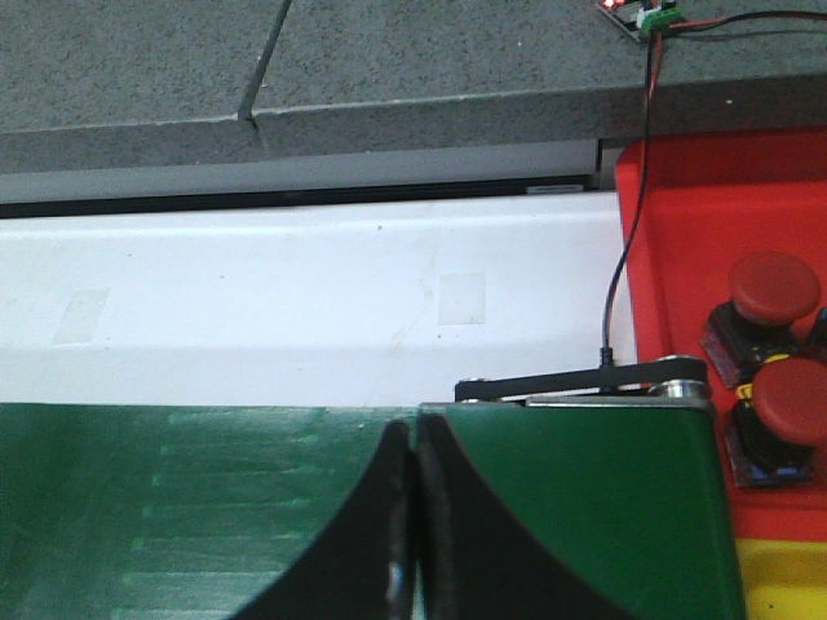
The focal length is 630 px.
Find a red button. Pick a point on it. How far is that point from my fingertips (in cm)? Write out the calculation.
Where the fingertips would meet: pixel (426, 469), depth ≈ 11.7 cm
Red button: pixel (788, 386), depth ≈ 26.0 cm
Forward = object depth − fingertip depth = 26.0 − 11.7 = 14.3 cm
Right of the fingertips ≈ 15.1 cm
Down from the fingertips ≈ 0.5 cm
Total distance = √(forward² + right² + down²) = √(14.3² + 15.1² + 0.5²) = 20.8 cm
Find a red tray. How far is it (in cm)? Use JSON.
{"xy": [728, 194], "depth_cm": 41.4}
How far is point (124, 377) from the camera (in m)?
0.425
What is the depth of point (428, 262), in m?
0.433
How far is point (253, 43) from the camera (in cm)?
44.9
